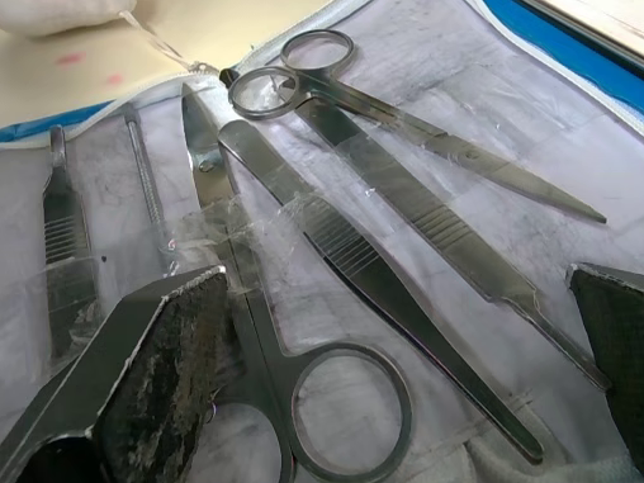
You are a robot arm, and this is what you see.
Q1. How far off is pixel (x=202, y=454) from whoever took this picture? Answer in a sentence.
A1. It's about 87 mm away.

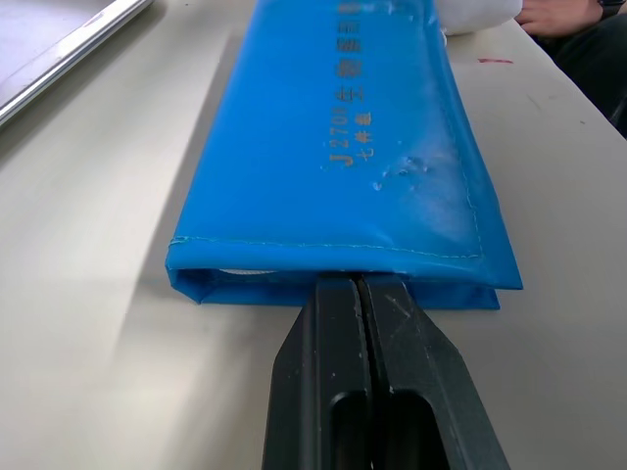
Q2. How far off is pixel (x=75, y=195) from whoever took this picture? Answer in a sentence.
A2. It's about 128 mm away.

